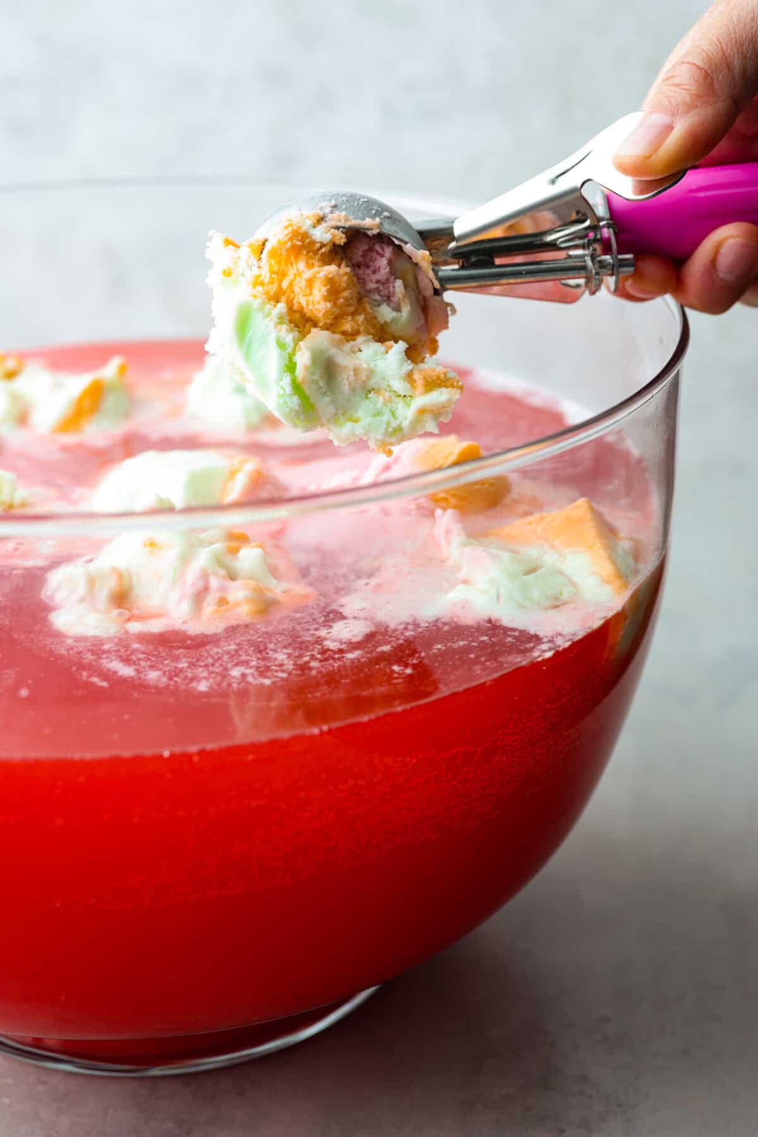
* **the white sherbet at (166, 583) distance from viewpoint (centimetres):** 55.3
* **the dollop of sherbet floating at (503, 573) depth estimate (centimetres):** 56.9
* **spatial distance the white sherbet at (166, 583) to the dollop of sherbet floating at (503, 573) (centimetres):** 8.4
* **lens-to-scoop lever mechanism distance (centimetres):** 60.8
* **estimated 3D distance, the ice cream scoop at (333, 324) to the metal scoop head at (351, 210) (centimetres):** 3.0
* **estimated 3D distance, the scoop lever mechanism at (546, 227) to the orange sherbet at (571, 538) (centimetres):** 8.7
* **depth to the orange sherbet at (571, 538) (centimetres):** 58.1
